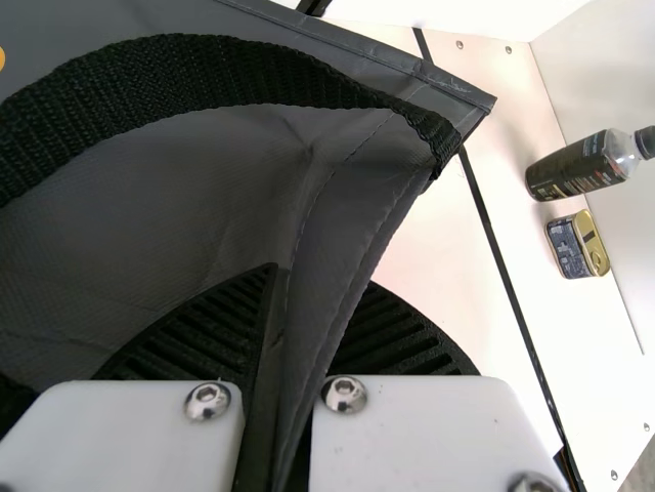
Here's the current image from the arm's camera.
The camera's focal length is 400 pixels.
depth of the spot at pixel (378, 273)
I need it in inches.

approx. 16.4 inches

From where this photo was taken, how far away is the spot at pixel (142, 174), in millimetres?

approx. 225 millimetres

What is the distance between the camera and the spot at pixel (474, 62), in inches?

approx. 24.0 inches

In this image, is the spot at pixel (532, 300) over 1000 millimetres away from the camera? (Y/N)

N

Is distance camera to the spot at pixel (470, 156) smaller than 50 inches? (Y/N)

Y

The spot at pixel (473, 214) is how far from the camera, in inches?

approx. 20.6 inches

